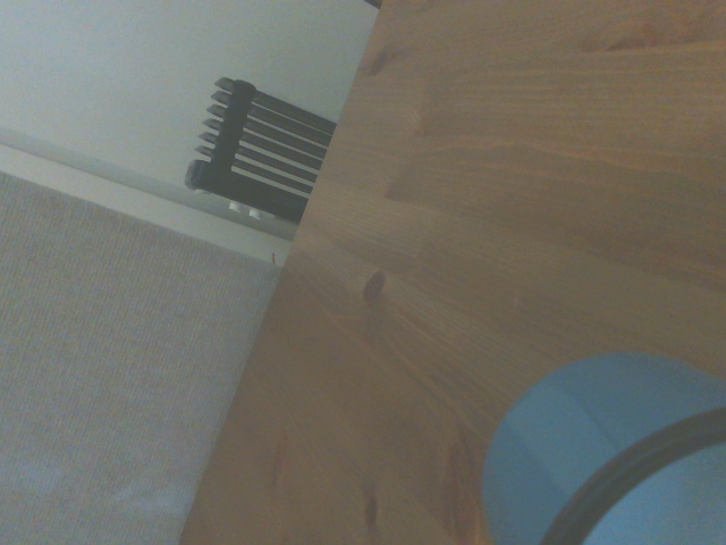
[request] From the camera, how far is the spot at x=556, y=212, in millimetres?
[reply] 323
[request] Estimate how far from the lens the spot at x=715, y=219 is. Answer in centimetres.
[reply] 24.6
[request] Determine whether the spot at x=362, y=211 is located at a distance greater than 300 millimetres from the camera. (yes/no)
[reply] Yes.
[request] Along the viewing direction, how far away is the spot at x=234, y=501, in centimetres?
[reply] 57.0
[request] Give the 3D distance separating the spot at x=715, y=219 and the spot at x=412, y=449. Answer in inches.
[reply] 7.5
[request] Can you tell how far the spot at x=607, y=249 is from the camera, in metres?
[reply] 0.287
